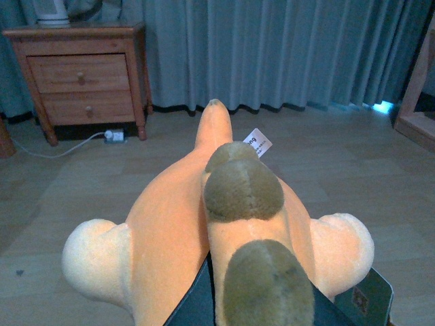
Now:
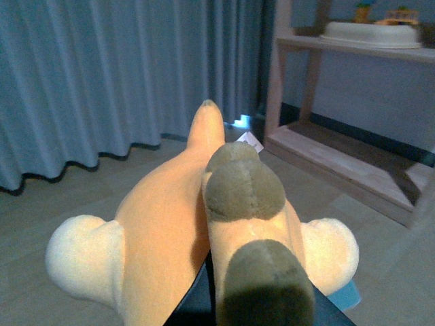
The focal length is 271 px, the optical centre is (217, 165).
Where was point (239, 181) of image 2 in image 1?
moved
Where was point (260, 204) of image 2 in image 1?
moved
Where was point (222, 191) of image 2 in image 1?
moved
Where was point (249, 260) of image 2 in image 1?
on the gripper
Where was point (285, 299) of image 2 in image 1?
on the gripper
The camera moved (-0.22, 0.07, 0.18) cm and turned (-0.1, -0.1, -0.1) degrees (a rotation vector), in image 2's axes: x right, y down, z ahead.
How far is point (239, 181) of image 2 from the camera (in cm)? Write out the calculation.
In image 1: it moved, so can't triangulate
Depth ~ 7.4 cm
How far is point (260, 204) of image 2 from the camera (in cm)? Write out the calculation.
In image 1: it moved, so can't triangulate
Depth ~ 7.3 cm
